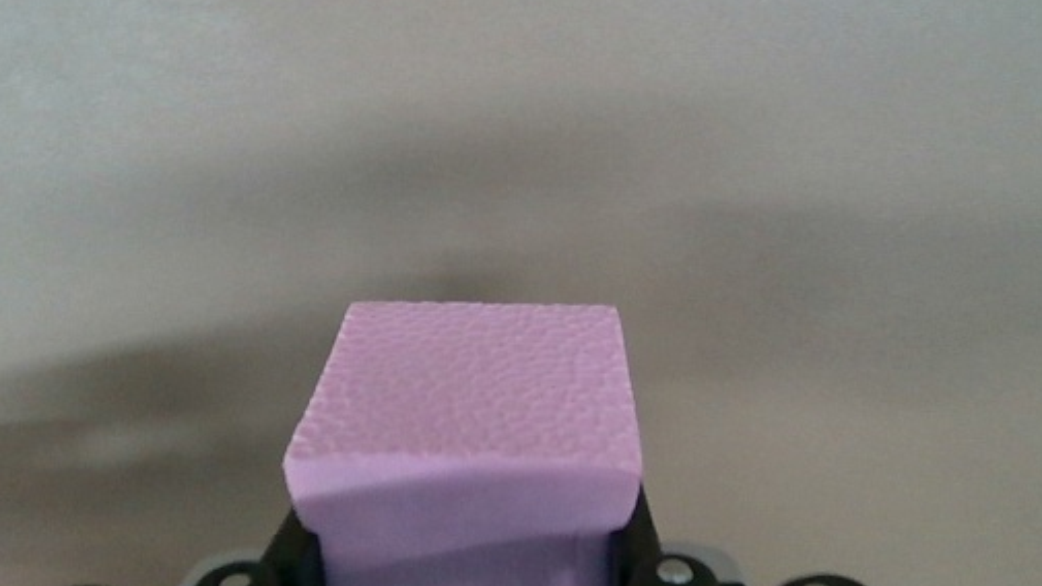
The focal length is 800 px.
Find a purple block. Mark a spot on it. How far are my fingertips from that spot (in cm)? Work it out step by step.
Where the fingertips would meet: at (476, 498), depth ≈ 16.4 cm
Purple block: at (467, 467), depth ≈ 12.2 cm
Forward = object depth - fingertip depth = 12.2 - 16.4 = -4.2 cm
Right of the fingertips ≈ 0.1 cm
Down from the fingertips ≈ -2.0 cm
Total distance = √(forward² + right² + down²) = √((-4.2)² + 0.1² + (-2.0)²) = 4.7 cm
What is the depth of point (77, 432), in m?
0.326
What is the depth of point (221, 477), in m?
0.322
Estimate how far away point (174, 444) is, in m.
0.321
